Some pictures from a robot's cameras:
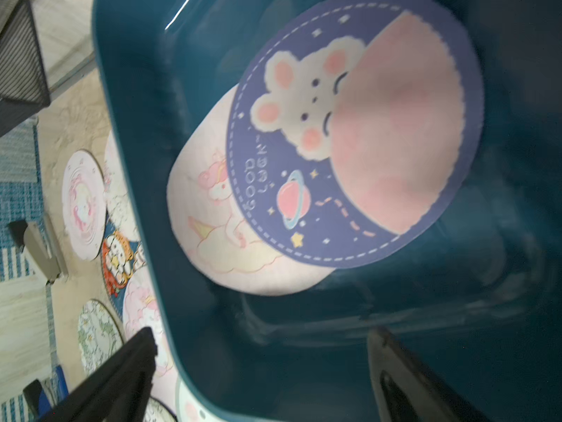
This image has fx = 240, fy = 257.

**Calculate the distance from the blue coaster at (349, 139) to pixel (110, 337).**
Straight line: 46.2 cm.

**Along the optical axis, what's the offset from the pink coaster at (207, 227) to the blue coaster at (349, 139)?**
Estimated -5.6 cm.

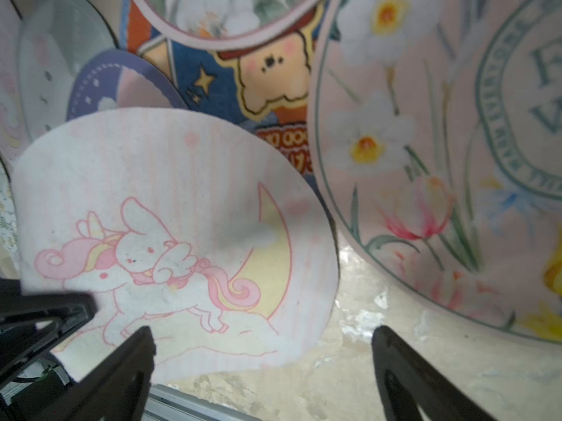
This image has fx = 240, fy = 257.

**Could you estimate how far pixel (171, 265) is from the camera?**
Estimated at 13.1 cm.

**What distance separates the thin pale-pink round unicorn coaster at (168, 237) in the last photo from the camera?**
It's about 12.5 cm away.

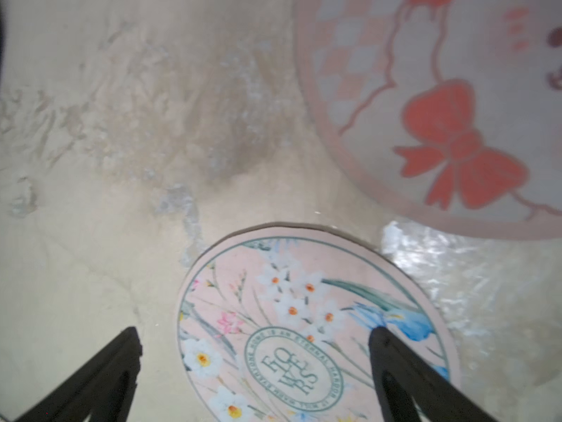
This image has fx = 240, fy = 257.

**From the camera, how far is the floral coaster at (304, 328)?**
Close to 15.2 cm.

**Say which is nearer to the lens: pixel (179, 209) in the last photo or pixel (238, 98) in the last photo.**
It looks like pixel (238, 98) in the last photo is nearer.

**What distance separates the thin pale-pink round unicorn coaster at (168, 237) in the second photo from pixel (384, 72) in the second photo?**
Estimated: 12.6 cm.

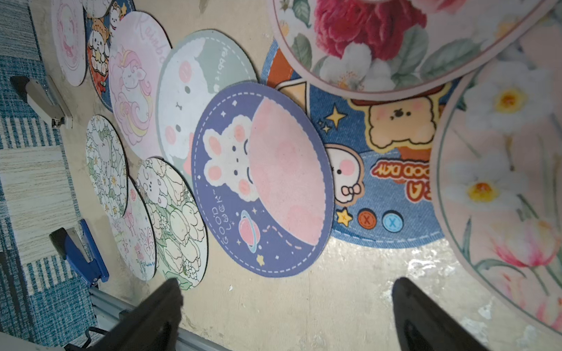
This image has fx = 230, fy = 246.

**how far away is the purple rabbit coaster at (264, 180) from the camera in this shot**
Maybe 22.0 cm.

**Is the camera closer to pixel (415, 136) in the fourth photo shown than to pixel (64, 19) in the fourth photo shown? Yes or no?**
Yes.

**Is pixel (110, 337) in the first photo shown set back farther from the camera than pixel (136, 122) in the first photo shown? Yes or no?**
Yes.

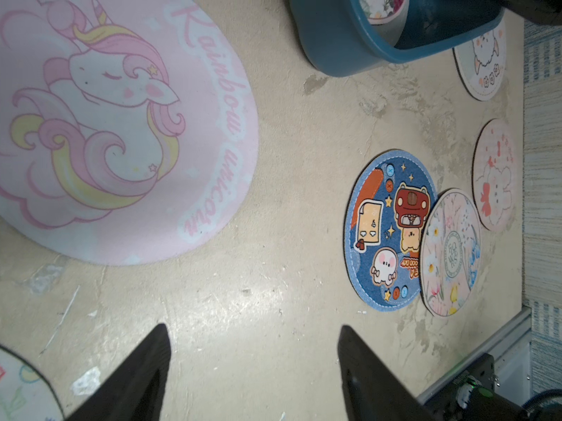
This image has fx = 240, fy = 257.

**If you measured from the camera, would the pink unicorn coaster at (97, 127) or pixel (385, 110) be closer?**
Pretty sure it's the pink unicorn coaster at (97, 127).

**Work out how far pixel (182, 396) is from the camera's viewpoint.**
Maybe 17.2 cm.

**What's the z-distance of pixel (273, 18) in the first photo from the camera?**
Roughly 19.5 cm.

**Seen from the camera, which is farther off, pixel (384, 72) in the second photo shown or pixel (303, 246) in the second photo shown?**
That would be pixel (303, 246) in the second photo shown.

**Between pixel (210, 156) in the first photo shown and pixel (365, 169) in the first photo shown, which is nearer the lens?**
Closer: pixel (365, 169) in the first photo shown

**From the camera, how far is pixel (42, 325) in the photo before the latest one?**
Maybe 58.5 cm.

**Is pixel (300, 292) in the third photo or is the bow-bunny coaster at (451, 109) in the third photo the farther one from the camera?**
Pixel (300, 292) in the third photo, by depth.

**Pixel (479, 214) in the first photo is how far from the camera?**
The camera is 14.2 cm from pixel (479, 214) in the first photo.

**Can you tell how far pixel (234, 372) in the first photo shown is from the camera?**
Pixel (234, 372) in the first photo shown sits about 17.8 cm away.

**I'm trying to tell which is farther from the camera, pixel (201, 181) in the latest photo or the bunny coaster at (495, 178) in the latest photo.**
It would be the bunny coaster at (495, 178) in the latest photo.

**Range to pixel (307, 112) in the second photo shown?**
About 11.5 cm.

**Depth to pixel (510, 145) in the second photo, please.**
Somewhere near 9.0 cm.

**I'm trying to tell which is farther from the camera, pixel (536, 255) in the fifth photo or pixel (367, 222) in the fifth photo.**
I think pixel (536, 255) in the fifth photo.

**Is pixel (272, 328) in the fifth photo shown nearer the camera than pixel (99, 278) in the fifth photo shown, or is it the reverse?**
I'd say pixel (99, 278) in the fifth photo shown.

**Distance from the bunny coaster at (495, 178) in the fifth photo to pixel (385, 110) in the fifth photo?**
About 29.6 cm apart.

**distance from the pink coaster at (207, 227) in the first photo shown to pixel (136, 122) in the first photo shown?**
About 11.4 cm apart.

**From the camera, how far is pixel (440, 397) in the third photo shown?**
Maybe 6.7 cm.

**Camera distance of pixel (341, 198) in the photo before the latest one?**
Somewhere near 17.9 cm.

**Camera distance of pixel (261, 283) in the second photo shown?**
I'd say 14.2 cm.

